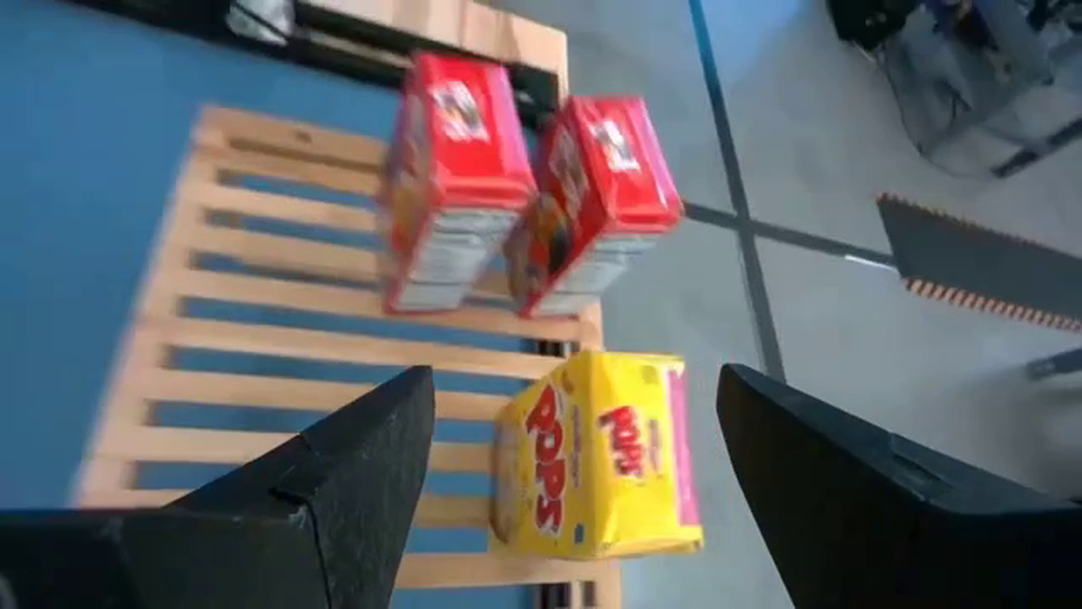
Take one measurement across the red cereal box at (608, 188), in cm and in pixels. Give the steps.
Real span ≈ 12.7 cm
Opposite edges: (565, 313), (640, 99)
Apparent span = √((640 − 565)² + (313 − 99)²) = 227 px
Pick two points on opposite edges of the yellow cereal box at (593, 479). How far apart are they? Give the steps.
Real span ≈ 7.0 cm
Opposite edges: (584, 352), (599, 556)
Apparent span = √((599 − 584)² + (556 − 352)²) = 205 px
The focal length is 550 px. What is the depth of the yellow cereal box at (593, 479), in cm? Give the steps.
Depth = focal length × real span ÷ apparent span = 550 × 7.0 ÷ 205 = 18.8 cm
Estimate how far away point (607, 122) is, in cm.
26.4
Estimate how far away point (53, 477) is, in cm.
35.9
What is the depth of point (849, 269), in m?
2.193
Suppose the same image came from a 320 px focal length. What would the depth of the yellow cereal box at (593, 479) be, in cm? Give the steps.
Depth = focal length × real span ÷ apparent span = 320 × 7.0 ÷ 205 = 10.9 cm
